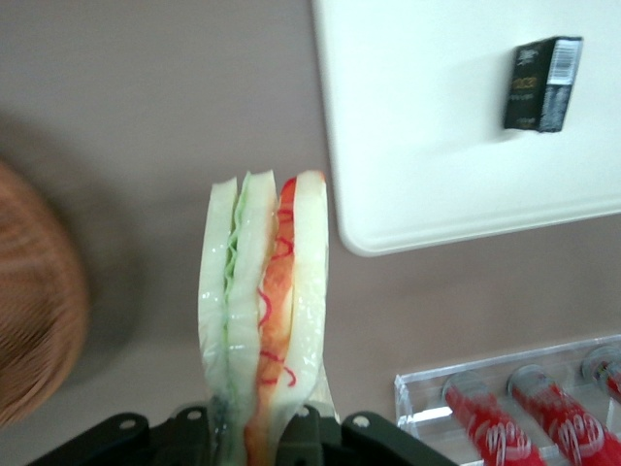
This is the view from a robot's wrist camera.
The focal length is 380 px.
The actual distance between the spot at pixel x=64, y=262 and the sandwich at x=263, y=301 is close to 26 cm.
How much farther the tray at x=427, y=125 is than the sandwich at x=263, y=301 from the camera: 24 cm.
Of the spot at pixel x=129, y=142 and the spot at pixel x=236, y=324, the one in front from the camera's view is the spot at pixel x=236, y=324.
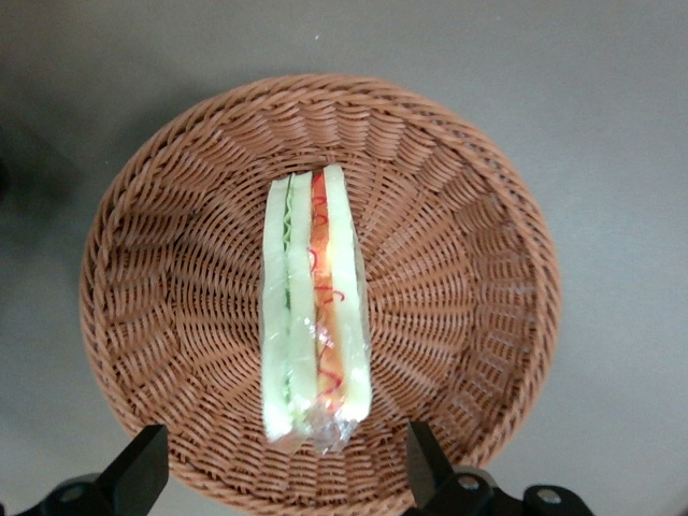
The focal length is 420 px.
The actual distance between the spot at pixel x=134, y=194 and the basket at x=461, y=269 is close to 21 cm.
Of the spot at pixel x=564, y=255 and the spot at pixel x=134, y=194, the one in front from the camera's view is the spot at pixel x=134, y=194.
